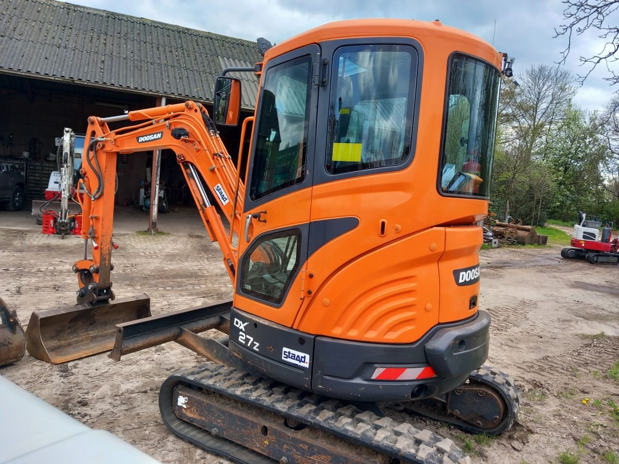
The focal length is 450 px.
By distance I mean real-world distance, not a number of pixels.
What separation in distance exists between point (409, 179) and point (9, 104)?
19.9m

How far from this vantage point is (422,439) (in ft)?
8.51

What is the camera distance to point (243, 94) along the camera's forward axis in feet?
45.3

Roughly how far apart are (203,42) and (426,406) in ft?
51.4

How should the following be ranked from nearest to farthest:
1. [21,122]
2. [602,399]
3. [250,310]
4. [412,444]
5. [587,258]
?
1. [412,444]
2. [250,310]
3. [602,399]
4. [587,258]
5. [21,122]

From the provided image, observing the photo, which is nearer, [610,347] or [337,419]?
[337,419]

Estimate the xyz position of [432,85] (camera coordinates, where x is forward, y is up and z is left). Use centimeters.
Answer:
(258, 84, -70)

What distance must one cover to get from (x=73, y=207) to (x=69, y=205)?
5.5 inches

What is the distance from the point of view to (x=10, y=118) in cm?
1770

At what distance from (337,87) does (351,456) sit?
219cm

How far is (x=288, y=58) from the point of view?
296 centimetres

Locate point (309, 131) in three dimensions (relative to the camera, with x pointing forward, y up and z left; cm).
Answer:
(281, 62, 0)

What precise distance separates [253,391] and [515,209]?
22897 millimetres

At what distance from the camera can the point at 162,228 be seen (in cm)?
1379

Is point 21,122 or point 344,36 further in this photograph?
point 21,122

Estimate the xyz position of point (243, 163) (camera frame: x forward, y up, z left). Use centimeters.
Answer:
(1048, 160, 152)

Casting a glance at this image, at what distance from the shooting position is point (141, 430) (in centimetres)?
348

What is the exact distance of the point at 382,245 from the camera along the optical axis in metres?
2.62

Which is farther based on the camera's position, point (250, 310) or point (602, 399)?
point (602, 399)

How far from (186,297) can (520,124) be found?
22.7 meters

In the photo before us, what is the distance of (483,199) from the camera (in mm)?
2971

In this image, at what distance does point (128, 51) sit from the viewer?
14141 millimetres

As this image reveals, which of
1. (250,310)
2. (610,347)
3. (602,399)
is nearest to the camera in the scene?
(250,310)
